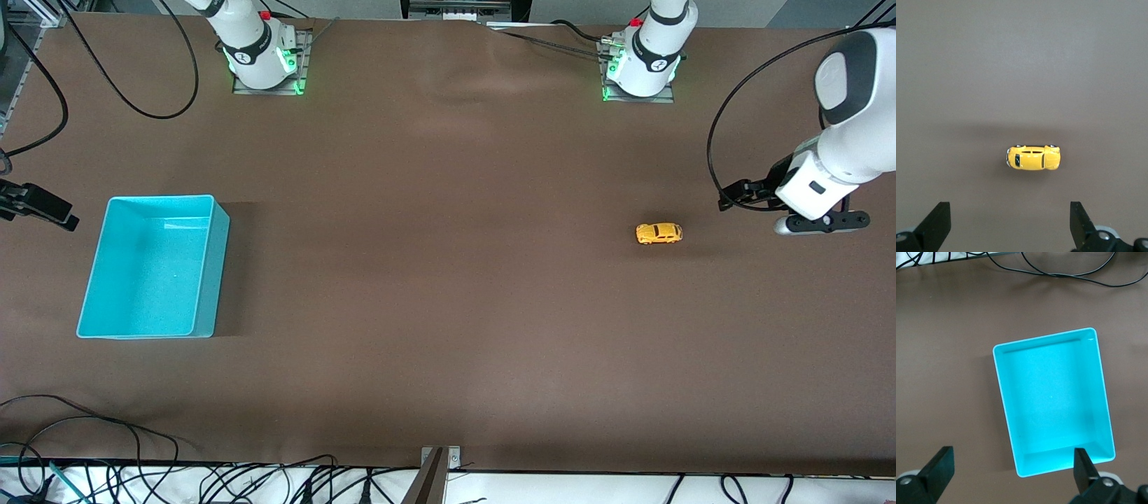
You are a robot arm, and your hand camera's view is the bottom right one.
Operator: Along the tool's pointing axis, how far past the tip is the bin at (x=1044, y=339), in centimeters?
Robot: 34.2 cm
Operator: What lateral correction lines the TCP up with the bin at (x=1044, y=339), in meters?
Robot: 0.050 m to the right
